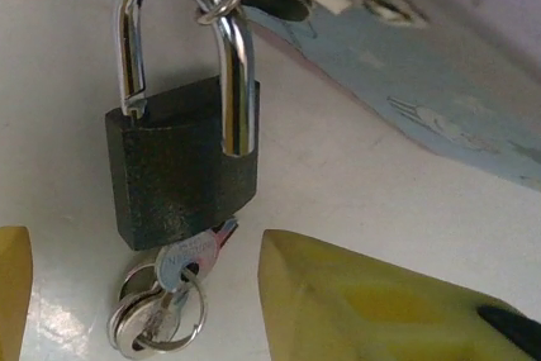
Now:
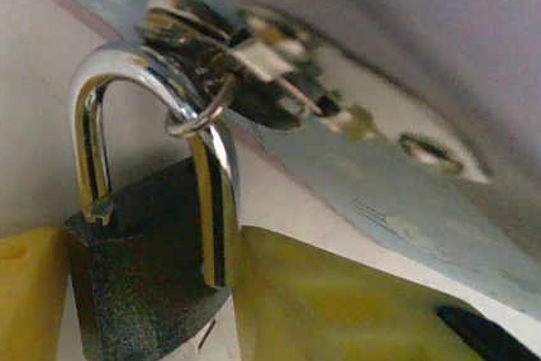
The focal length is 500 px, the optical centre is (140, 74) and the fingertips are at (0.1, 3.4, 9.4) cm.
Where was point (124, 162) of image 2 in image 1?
[173, 76]
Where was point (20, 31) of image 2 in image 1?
out of view
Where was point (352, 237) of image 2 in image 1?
[403, 145]
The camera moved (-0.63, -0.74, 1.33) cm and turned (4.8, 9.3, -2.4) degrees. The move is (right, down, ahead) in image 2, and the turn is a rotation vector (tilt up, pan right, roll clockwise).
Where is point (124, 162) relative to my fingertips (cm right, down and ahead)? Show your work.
Match in image 1: (173, 76)
Lens distortion: small
With the camera's turn undone = (173, 76) rotated by (-4.8, -9.3, 2.4) degrees = (91, 118)
Parallax in y = 118 − 162 = -44 px
Pixels from centre = 118 − 74 = 44 px
Depth = (focal length × move down − pixels from centre × move ahead) / parallax = (500 × (-0.74) − 44 × 1.33) / (-44) = (-370 − 58.52) / (-44) = -428.52 / (-44) = 9.7 cm
Right of the camera = (x − centre x) × depth / focal length = (124 − 140) × 9.7 / 500 = -0.3 cm
Down from the camera = (y − centre y) × depth / focal length = (162 − 74) × 9.7 / 500 = 1.7 cm
Offset = (right, down, depth) − fingertips = (-0.3, 1.7, 9.7) − (0.1, 3.4, 9.4) = (-0.4, -1.7, 0.3) cm
Is that point where the fingertips would close? maybe
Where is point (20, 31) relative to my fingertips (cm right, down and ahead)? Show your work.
Match in image 1: out of view, so can't triangulate
Depth by eye ≈ 9.1 cm
Right of the camera = (x − centre x) × depth / focal length = (20 − 140) × 9.1 / 500 = -2.2 cm
Down from the camera = (y − centre y) × depth / focal length = (31 − 74) × 9.1 / 500 = -0.8 cm
Offset = (right, down, depth) − fingertips = (-2.2, -0.8, 9.1) − (0.1, 3.4, 9.4) = (-2.3, -4.2, -0.3) cm
Is that point where the fingertips would close? no
